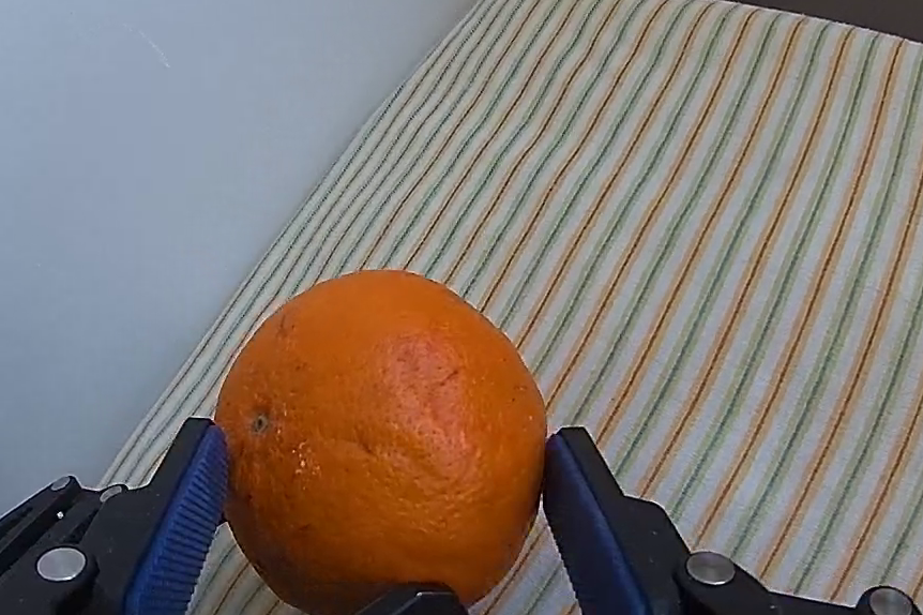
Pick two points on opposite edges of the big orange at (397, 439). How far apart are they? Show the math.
Actual span ≈ 5.4 cm
Endpoints: (229, 462), (545, 419)
Span in pixels = sqrt((545 - 229)^2 + (462 - 419)^2) = 319 px
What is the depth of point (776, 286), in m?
0.142
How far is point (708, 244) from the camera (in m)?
0.158
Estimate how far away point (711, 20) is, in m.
0.193
